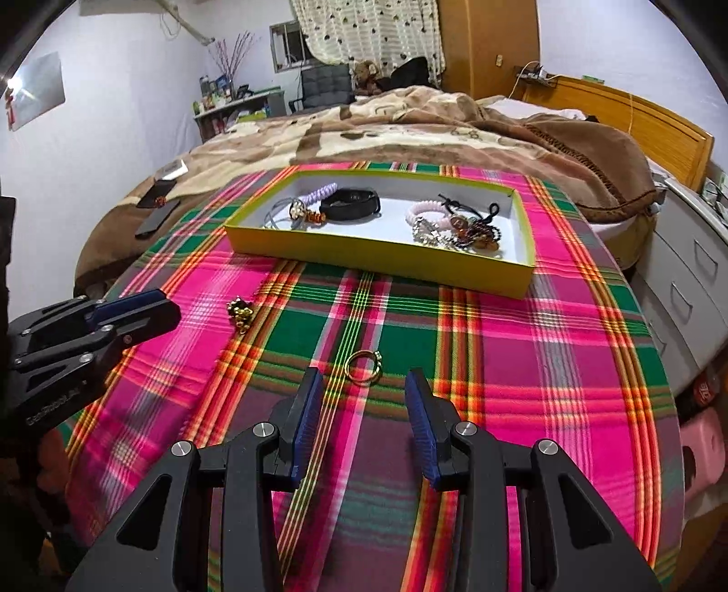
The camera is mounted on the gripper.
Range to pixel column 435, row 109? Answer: approx. 984 millimetres
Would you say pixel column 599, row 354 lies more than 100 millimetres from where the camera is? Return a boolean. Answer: true
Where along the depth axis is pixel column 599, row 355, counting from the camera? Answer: approx. 147 millimetres
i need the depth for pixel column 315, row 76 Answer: approx. 1839 millimetres
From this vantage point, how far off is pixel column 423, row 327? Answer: approx. 184 millimetres
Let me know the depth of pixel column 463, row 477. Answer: approx. 65 millimetres
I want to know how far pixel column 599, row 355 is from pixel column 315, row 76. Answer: approx. 2728 millimetres
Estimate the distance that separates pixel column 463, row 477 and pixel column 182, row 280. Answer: approx. 291 millimetres
